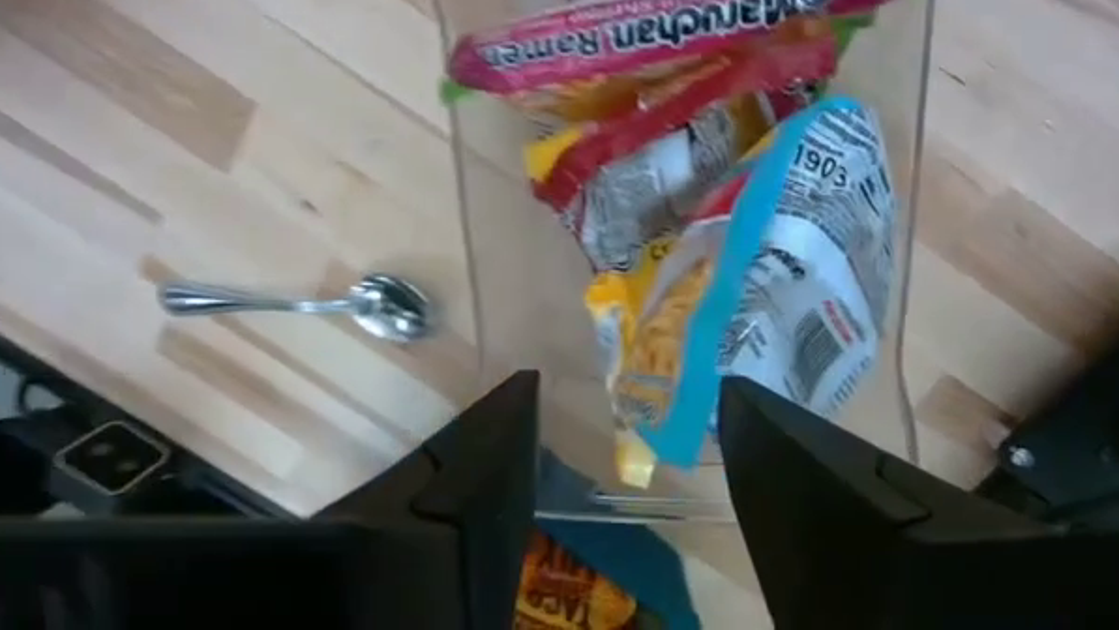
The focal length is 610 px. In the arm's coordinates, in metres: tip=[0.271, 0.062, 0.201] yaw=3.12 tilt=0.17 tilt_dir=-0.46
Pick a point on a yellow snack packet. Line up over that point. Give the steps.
Yellow snack packet: pixel (643, 360)
Where the gripper would land: (647, 303)
Gap right in the image ≈ -0.001 m
Gap up in the image ≈ -0.013 m
Image right, in the arm's axes = (cos(yaw), sin(yaw)) = (cos(3.12), sin(3.12)) = (-1.000, 0.022)
Image up, in the arm's axes = (-sin(yaw), cos(yaw)) = (-0.022, -1.000)
Move = gap right × image right + gap up × image up = -0.001 × (-1.000, 0.022) + (-0.013) × (-0.022, -1.000) = (0.001, 0.013) m
Goal = tip + move = (0.271, 0.062) + (0.001, 0.013) = (0.272, 0.075) m
Distance to move = √(0.001² + 0.013²) = 0.013 m
Already lined up (within 0.02 m)? 0.013 < 0.02, so yes
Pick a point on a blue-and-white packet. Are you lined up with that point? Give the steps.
Blue-and-white packet: pixel (812, 263)
Where the gripper would land: (647, 303)
Gap right in the image ≈ 0.041 m
Gap up in the image ≈ 0.013 m
Image right, in the arm's axes = (cos(yaw), sin(yaw)) = (cos(3.12), sin(3.12)) = (-1.000, 0.022)
Image up, in the arm's axes = (-sin(yaw), cos(yaw)) = (-0.022, -1.000)
Move = gap right × image right + gap up × image up = 0.041 × (-1.000, 0.022) + 0.013 × (-0.022, -1.000) = (-0.041, -0.012) m
Goal = tip + move = (0.271, 0.062) + (-0.041, -0.012) = (0.230, 0.050) m
Distance to move = √((-0.041)² + (-0.012)²) = 0.043 m
Lined up (within 0.02 m)? 0.043 ≥ 0.02, so no
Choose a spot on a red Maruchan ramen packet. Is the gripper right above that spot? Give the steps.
Red Maruchan ramen packet: pixel (679, 15)
Where the gripper would land: (647, 303)
Gap right in the image ≈ 0.004 m
Gap up in the image ≈ 0.077 m
Image right, in the arm's axes = (cos(yaw), sin(yaw)) = (cos(3.12), sin(3.12)) = (-1.000, 0.022)
Image up, in the arm's axes = (-sin(yaw), cos(yaw)) = (-0.022, -1.000)
Move = gap right × image right + gap up × image up = 0.004 × (-1.000, 0.022) + 0.077 × (-0.022, -1.000) = (-0.006, -0.077) m
Goal = tip + move = (0.271, 0.062) + (-0.006, -0.077) = (0.265, -0.015) m
Distance to move = √((-0.006)² + (-0.077)²) = 0.077 m
Lined up (within 0.02 m)? 0.077 ≥ 0.02, so no
